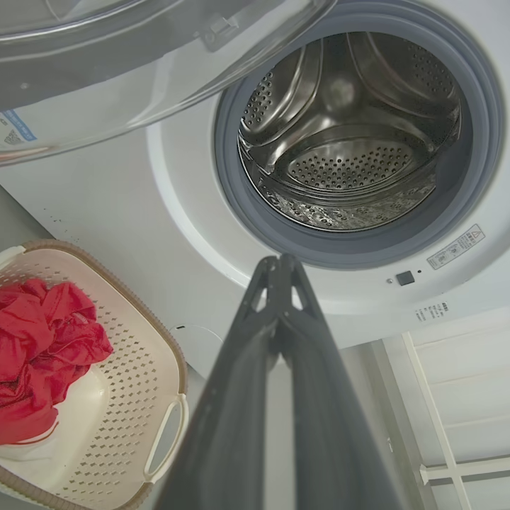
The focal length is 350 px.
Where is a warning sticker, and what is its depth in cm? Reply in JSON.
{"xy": [472, 236], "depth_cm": 46.7}
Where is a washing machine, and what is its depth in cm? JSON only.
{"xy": [374, 115], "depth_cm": 76.0}
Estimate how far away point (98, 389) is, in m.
0.55
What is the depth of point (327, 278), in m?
0.54
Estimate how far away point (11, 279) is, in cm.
41.5
